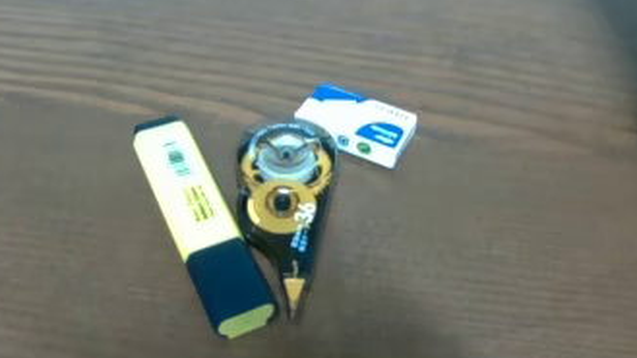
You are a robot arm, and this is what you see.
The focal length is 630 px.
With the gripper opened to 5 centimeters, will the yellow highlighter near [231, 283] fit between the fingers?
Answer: yes
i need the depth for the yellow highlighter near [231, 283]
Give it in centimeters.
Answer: about 23.7 centimeters
